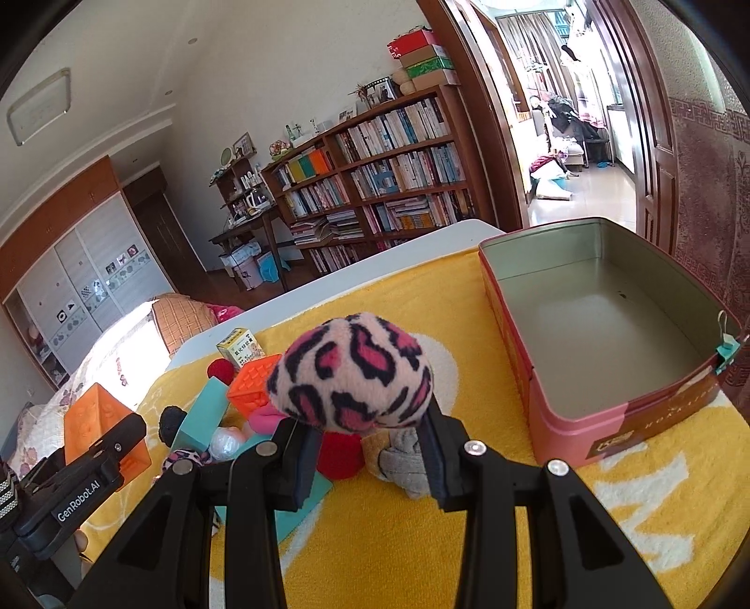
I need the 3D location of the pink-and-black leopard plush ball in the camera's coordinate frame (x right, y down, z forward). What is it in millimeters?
(-4, 15, 77)

